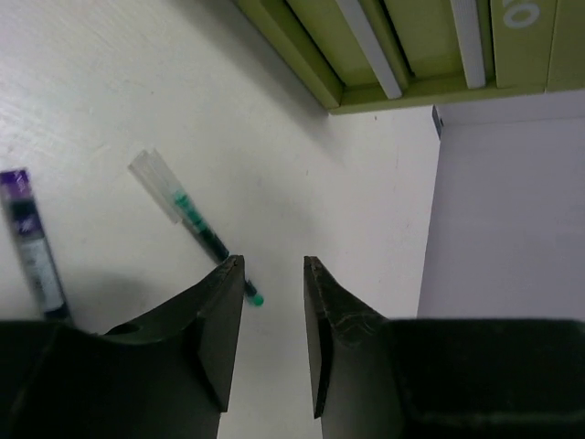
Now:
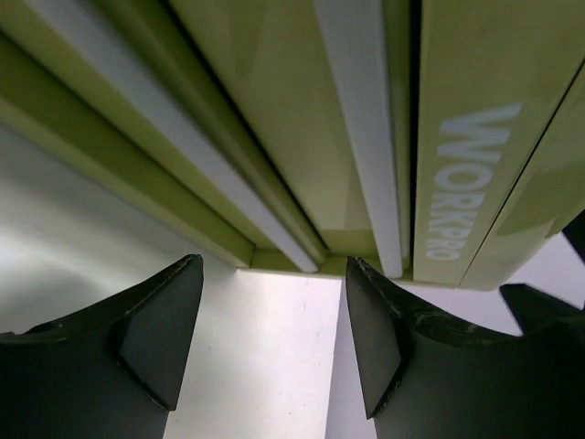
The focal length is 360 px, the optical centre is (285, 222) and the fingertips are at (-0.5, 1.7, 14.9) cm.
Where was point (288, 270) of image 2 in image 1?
[374, 102]
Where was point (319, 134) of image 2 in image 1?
out of view
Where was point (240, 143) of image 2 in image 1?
out of view
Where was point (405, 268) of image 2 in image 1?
[488, 77]
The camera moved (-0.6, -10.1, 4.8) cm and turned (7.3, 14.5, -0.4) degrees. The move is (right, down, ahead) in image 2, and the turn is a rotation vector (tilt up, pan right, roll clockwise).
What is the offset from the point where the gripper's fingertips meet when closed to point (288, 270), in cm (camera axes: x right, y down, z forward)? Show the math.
Same point in image 1: (374, 102)
Lens distortion: small
Corrected for the turn = (374, 102) rotated by (-7.3, -14.5, 0.4) degrees = (280, 154)
Parallax in y = 154 - 270 = -116 px
Pixels from centre = 154 - 222 = -68 px
Depth = (focal length * move down - pixels from centre * move ahead) / parallax = (360 * (-10.1) - (-68) * 4.8) / (-116) = (-3636 - (-326.4)) / (-116) = -3309.6 / (-116) = 28.5 cm
Right of the camera = (x - centre x) * depth / focal length = (288 - 285) * 28.5 / 360 = 0.2 cm
Down from the camera = (y - centre y) * depth / focal length = (270 - 222) * 28.5 / 360 = 3.8 cm
From the fingertips = (right, down, depth) - fingertips = (0.2, 3.8, 28.5) - (-0.5, 1.7, 14.9) = (0.7, 2.1, 13.6) cm
If I closed now, would that point be between the fingertips? no
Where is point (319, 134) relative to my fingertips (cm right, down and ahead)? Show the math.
Same point in image 1: out of view, so can't triangulate
Depth by eye ~ 13.2 cm
Right of the camera = (x - centre x) * depth / focal length = (319 - 285) * 13.2 / 360 = 1.2 cm
Down from the camera = (y - centre y) * depth / focal length = (134 - 222) * 13.2 / 360 = -3.2 cm
From the fingertips = (right, down, depth) - fingertips = (1.2, -3.2, 13.2) - (-0.5, 1.7, 14.9) = (1.7, -4.9, -1.7) cm
If I closed now, would that point be between the fingertips? no
